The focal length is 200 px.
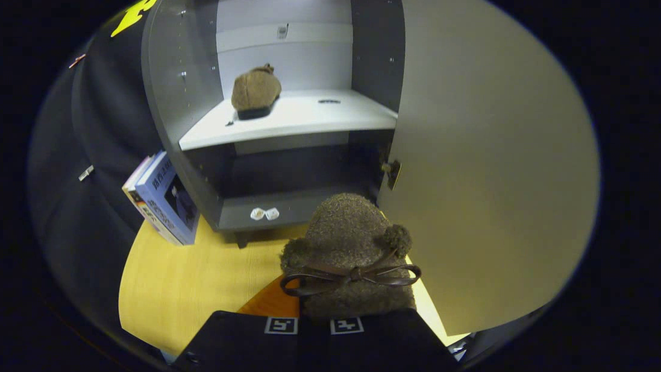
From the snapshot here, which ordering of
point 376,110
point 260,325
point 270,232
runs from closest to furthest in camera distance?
point 260,325 < point 376,110 < point 270,232

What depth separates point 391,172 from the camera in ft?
1.046

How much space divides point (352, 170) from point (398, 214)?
0.690ft

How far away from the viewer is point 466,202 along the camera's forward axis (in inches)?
6.99

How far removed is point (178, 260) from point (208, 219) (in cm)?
23.2

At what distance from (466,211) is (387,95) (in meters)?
0.254

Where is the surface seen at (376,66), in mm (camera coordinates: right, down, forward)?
(94, -266, 310)

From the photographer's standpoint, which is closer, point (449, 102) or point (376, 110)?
point (449, 102)

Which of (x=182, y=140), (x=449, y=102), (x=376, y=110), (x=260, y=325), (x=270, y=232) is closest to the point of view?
(x=260, y=325)

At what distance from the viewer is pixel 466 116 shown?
0.497ft

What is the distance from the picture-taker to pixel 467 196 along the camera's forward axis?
174mm

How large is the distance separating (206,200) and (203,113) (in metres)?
0.195

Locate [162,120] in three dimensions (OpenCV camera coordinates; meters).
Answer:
(-0.215, -0.099, 0.171)

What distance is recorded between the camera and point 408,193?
28.4cm

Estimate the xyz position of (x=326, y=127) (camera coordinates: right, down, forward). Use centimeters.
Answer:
(-0.5, -9.5, 27.0)

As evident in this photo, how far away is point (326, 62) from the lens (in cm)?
40.7

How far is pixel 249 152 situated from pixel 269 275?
40.5 centimetres

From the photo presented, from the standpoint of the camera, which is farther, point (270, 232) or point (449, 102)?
point (270, 232)

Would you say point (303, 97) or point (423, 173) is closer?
point (423, 173)

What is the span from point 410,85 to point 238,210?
1.295 feet

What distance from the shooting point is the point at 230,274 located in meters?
0.360

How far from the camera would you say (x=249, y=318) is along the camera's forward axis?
6.2 cm

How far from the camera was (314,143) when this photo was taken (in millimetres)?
597
